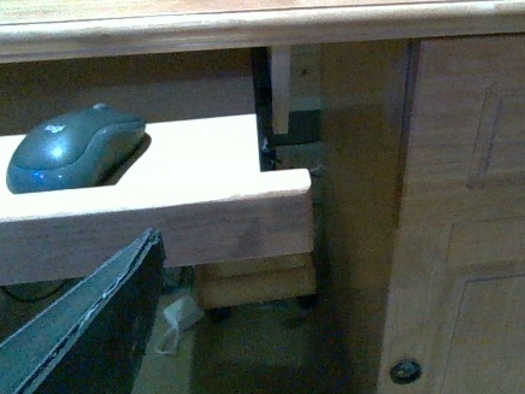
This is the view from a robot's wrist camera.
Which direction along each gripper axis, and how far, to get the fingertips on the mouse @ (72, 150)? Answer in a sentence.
Measured from the fingertips in the end effector's frame, the mouse @ (72, 150) lies 143 mm left, 67 mm down and 151 mm forward.
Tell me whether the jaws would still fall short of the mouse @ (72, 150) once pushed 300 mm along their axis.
No
